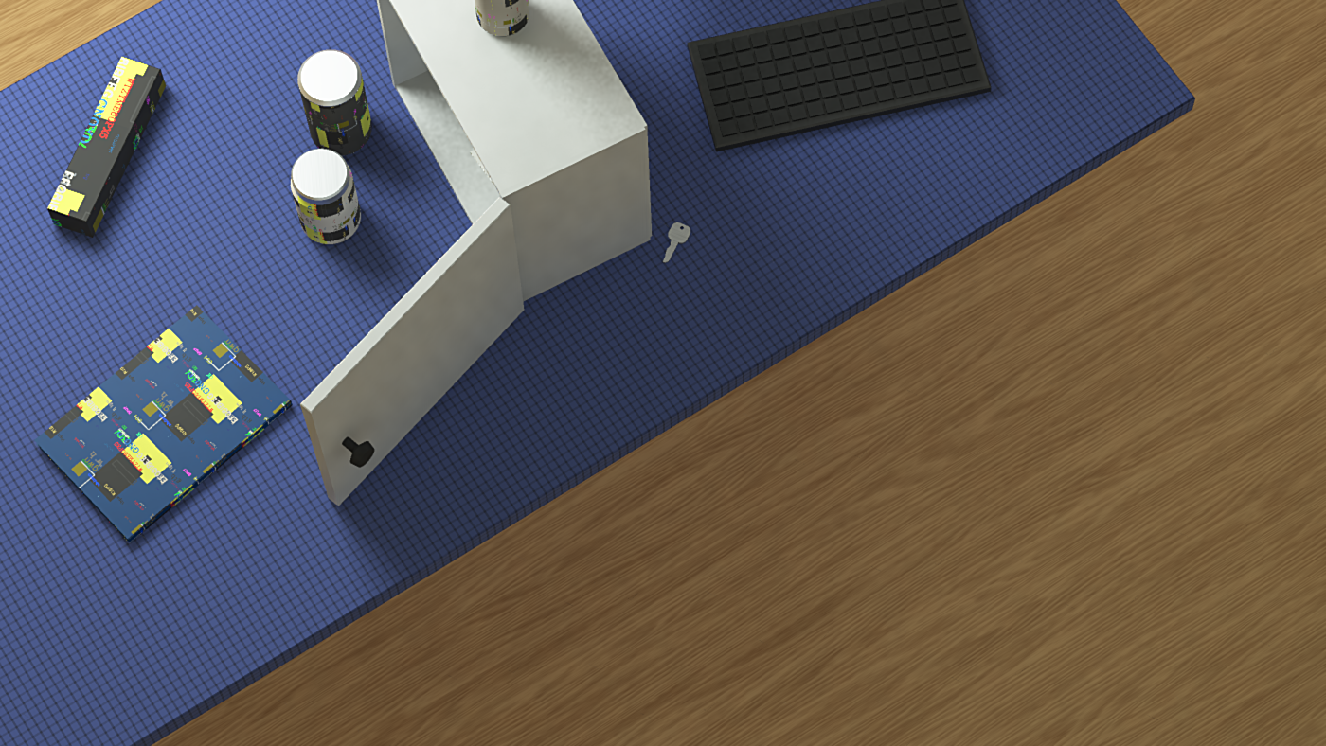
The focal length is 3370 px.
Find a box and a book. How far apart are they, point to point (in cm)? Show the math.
Box: pixel (107, 147), depth ≈ 353.9 cm
Book: pixel (163, 423), depth ≈ 344.5 cm
Offset in the image plane ≈ 29.8 cm
Depth offset = 353.9 - 344.5 = 9.4 cm
Distance = √(offset in the image plane² + depth offset²) = √(29.8² + 9.4²) = 31.2 cm
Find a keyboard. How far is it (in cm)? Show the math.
Pixel: (835, 68)
Opposite edges: (701, 97), (975, 37)
Apparent span = √((975 - 701)² + (97 - 37)²) = 280 px
Real span ≈ 30.0 cm
Distance = focal length · real span / apparent span = 3370 · 30.0 / 280 = 361.1 cm
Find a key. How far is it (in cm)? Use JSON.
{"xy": [676, 239], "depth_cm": 352.7}
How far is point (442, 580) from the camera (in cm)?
410.6
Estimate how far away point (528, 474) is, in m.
3.43
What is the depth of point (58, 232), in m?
3.54
